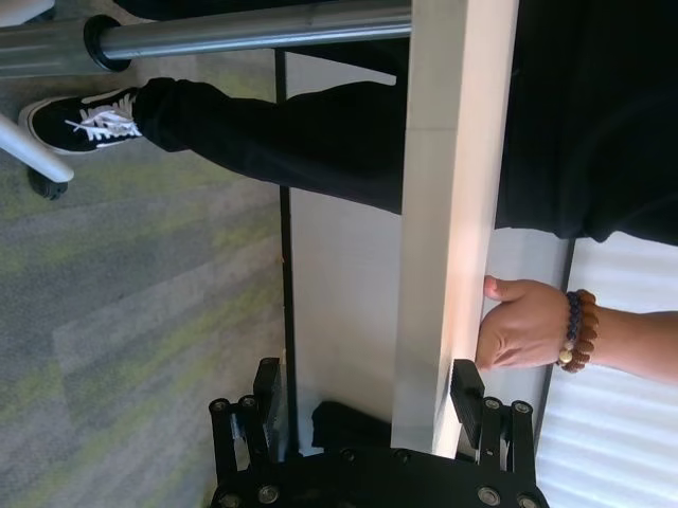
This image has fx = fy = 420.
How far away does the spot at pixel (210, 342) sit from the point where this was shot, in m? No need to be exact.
Roughly 1.28 m.

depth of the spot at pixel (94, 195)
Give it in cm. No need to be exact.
Its depth is about 87 cm.

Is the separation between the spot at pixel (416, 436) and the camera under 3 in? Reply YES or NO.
NO

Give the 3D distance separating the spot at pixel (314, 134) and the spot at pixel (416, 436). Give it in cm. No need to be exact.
The distance is about 57 cm.

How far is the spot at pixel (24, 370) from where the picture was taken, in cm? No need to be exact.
Its depth is about 78 cm.

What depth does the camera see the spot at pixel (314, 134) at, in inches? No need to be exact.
26 in.

